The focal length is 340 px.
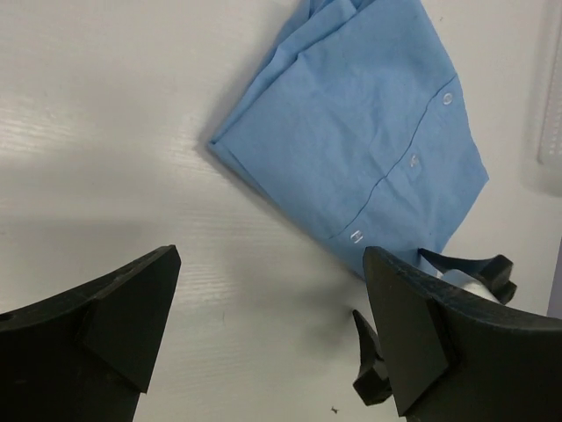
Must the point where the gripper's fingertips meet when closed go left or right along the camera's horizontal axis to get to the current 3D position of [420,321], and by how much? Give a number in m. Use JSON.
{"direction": "right", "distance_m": 0.043}

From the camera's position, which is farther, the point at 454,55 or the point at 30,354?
the point at 454,55

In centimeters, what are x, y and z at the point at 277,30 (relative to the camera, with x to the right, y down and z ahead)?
(-0.5, -14.5, 26.7)

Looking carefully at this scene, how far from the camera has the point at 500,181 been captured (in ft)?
1.598

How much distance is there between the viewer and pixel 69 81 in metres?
0.200

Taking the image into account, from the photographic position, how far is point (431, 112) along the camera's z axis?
0.346 metres

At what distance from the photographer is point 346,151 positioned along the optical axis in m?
0.291

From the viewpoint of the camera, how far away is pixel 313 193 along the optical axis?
27.8 cm

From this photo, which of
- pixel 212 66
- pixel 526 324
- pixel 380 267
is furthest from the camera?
pixel 212 66

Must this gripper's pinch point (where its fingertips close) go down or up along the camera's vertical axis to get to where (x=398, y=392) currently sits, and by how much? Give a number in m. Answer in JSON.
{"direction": "down", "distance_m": 0.041}

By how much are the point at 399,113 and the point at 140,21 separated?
228mm

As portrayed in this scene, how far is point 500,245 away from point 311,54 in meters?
0.428

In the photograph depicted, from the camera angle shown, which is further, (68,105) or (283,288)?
(283,288)

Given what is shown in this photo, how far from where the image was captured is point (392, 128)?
0.319 metres

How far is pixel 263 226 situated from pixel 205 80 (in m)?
0.120

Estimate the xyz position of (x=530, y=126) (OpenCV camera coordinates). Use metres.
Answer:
(0.372, -0.135, 0.511)

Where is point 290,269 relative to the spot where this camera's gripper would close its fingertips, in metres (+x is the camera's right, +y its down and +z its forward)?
(0.012, 0.031, 0.157)

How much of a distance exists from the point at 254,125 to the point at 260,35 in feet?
0.239

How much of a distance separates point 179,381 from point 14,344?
0.757 ft

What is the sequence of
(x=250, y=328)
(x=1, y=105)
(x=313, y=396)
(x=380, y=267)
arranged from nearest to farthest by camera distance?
(x=380, y=267)
(x=1, y=105)
(x=250, y=328)
(x=313, y=396)

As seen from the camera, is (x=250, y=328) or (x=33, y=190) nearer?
(x=33, y=190)

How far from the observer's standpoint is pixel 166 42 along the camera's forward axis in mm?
225

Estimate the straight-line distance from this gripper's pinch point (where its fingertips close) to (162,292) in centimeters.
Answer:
4.6

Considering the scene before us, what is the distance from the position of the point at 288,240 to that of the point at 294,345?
10.3cm

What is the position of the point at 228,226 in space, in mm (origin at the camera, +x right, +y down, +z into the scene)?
(-43, 8, 269)

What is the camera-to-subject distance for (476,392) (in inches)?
2.65

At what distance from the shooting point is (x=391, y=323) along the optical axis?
0.117 meters
